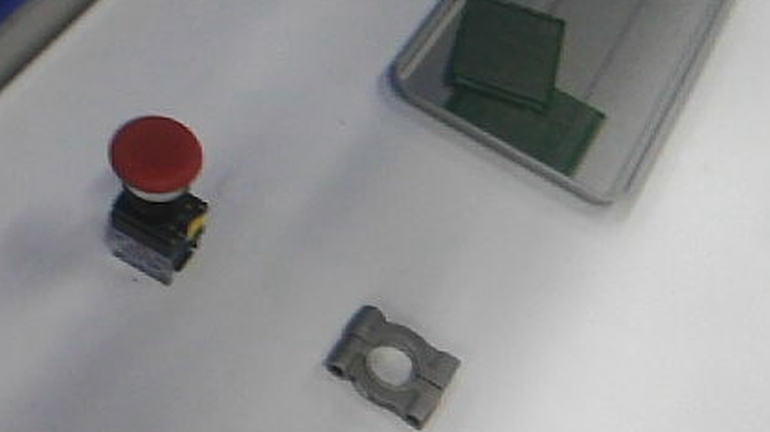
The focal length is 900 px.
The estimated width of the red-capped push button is 3.5 cm.
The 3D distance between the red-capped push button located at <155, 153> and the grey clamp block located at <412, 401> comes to 15.3 cm.
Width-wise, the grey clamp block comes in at 5.1 cm.
